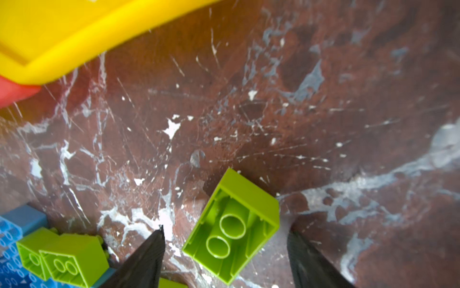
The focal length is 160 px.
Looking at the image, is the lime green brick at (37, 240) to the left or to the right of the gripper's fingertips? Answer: left
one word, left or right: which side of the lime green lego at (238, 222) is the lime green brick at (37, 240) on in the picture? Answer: left
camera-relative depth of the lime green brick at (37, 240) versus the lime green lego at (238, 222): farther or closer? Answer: farther
